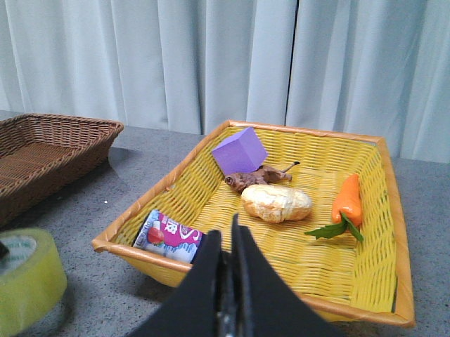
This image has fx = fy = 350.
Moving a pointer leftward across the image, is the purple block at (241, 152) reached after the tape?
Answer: no
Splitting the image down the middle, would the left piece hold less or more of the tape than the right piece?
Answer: more
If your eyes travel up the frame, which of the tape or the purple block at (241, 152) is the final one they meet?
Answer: the purple block
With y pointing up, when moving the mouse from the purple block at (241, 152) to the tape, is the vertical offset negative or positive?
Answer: negative
